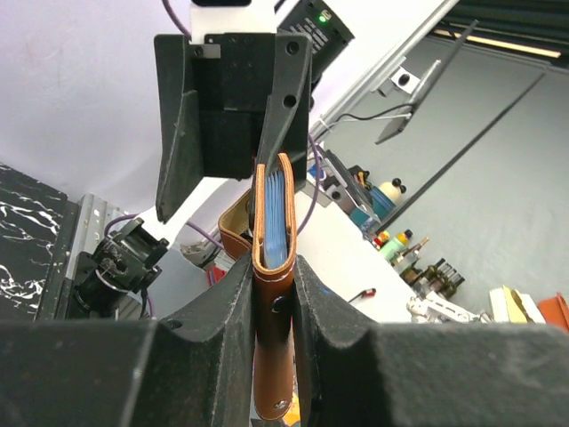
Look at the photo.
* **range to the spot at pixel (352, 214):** 304.5 centimeters
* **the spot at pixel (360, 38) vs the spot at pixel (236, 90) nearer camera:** the spot at pixel (236, 90)
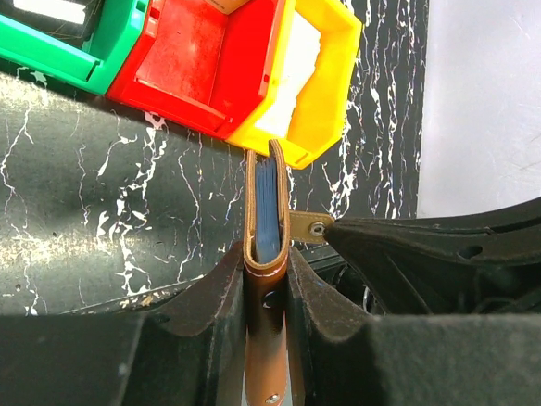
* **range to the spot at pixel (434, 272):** 16.8 centimeters
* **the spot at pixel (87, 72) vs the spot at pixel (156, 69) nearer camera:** the spot at pixel (87, 72)
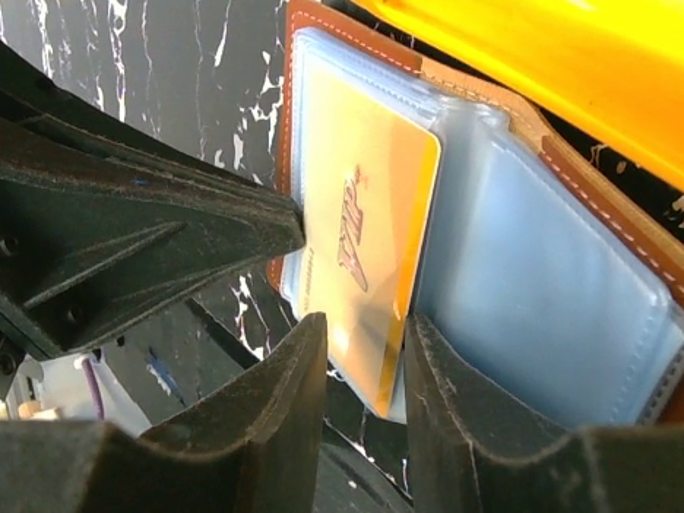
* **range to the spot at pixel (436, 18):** 9.1 centimeters
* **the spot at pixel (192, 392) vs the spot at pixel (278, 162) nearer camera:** the spot at pixel (278, 162)
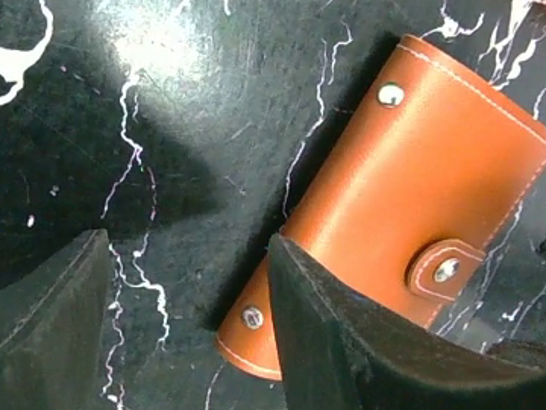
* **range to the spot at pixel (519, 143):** 18.6 centimeters
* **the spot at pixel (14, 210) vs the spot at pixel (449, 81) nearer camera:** the spot at pixel (14, 210)
